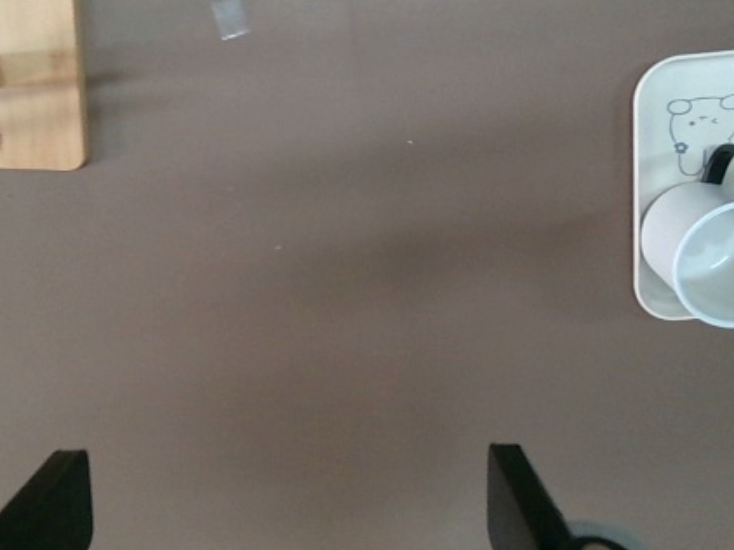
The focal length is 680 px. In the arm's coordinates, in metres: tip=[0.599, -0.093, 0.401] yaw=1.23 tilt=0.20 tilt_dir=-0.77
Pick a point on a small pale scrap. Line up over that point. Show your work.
Small pale scrap: at (228, 9)
Going straight down, the gripper lands at: (364, 151)
Offset right in the picture ≈ -0.107 m
Offset up in the picture ≈ 0.116 m
Picture right, in the arm's axes = (cos(yaw), sin(yaw)) = (cos(1.23), sin(1.23)) = (0.334, 0.942)
Picture up, in the arm's axes = (-sin(yaw), cos(yaw)) = (-0.942, 0.334)
Move = offset right × picture right + offset up × picture up = -0.107 × (0.334, 0.942) + 0.116 × (-0.942, 0.334) = (-0.145, -0.062) m
Target = tip + move = (0.599, -0.093) + (-0.145, -0.062) = (0.454, -0.155) m
Length of the move = √((-0.145)² + (-0.062)²) = 0.158 m
Lined up to begin with (within 0.02 m)? 0.158 ≥ 0.02, so no
